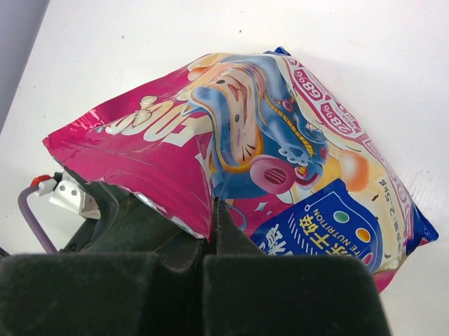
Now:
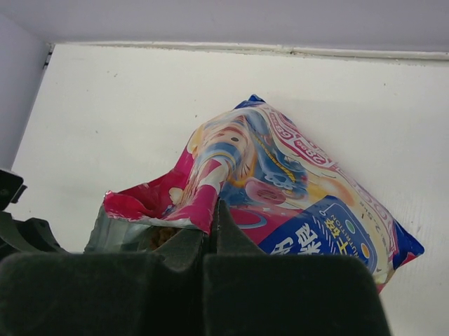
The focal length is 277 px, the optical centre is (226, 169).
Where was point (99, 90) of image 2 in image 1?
out of view
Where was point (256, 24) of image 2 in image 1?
out of view
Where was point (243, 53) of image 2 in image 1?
out of view
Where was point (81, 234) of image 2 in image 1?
hidden
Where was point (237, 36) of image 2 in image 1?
out of view
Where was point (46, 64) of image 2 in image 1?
out of view
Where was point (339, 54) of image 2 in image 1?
out of view
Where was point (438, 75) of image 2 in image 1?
out of view
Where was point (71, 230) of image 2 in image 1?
hidden
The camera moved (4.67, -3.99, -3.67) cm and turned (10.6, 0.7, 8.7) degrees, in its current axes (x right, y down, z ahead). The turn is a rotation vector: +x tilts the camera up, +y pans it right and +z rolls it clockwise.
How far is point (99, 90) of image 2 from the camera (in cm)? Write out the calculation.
In image 1: out of view, so can't triangulate
Estimated depth ≈ 61.4 cm
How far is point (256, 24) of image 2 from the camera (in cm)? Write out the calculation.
In image 1: out of view, so can't triangulate
Estimated depth ≈ 46.3 cm
